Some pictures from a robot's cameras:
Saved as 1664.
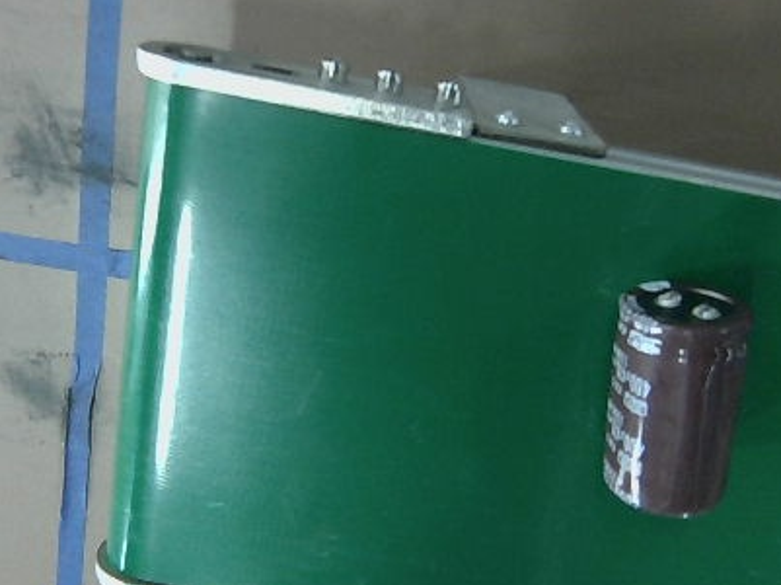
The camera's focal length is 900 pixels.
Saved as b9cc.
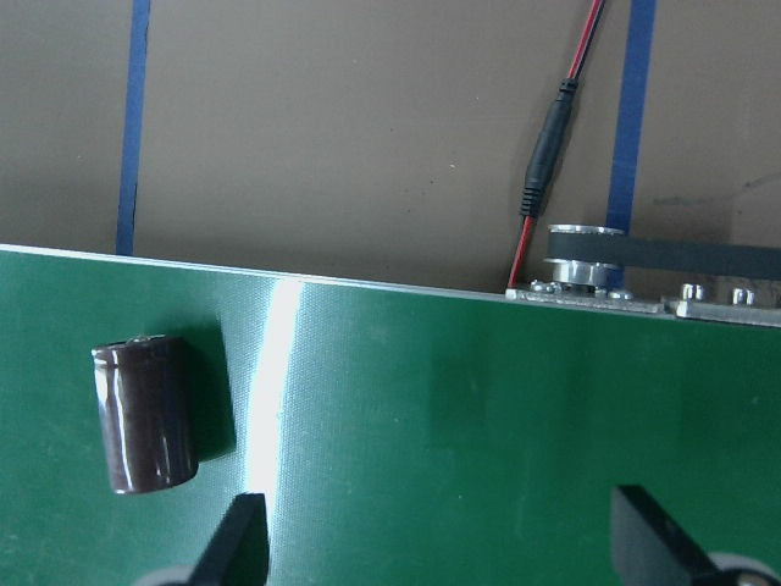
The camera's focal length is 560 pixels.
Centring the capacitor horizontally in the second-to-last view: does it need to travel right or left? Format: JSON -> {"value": "left"}
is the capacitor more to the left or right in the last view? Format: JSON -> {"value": "left"}
